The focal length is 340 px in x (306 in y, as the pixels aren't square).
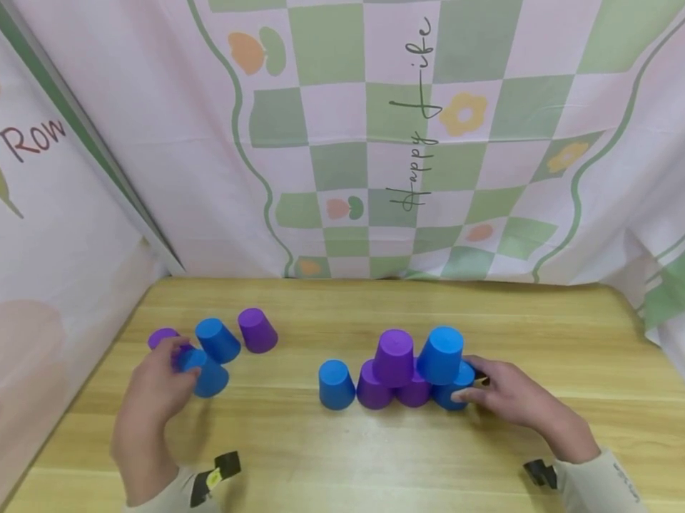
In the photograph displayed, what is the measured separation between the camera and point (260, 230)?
2.185ft

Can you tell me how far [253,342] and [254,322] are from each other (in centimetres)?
6.0

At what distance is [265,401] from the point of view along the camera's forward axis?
563 mm

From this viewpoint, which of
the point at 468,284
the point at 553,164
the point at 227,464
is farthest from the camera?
the point at 468,284

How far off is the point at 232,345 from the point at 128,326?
0.221 m

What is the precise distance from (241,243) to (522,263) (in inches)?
21.62

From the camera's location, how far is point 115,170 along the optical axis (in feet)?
1.941

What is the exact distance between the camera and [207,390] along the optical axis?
1.875ft

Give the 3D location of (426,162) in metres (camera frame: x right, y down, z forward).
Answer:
(0.124, -0.155, 0.498)

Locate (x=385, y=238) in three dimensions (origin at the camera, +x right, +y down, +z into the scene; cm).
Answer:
(8.1, -3.6, 63.4)

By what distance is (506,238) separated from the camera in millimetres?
624

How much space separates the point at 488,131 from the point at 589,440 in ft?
1.435

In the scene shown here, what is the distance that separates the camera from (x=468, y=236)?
64.8 centimetres

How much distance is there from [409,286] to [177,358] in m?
0.452

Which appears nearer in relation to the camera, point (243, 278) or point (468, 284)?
point (468, 284)

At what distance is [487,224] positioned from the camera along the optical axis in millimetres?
622

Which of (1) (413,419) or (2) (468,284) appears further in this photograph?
(2) (468,284)

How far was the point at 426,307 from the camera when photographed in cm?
68.0

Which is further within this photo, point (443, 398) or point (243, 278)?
point (243, 278)

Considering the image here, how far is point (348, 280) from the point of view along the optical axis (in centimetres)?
75.3

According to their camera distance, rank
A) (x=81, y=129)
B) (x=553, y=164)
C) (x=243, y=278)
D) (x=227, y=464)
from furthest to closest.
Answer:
(x=243, y=278)
(x=81, y=129)
(x=553, y=164)
(x=227, y=464)

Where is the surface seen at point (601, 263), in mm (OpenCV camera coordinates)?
(495, 15, 634)

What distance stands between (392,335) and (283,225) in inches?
12.39
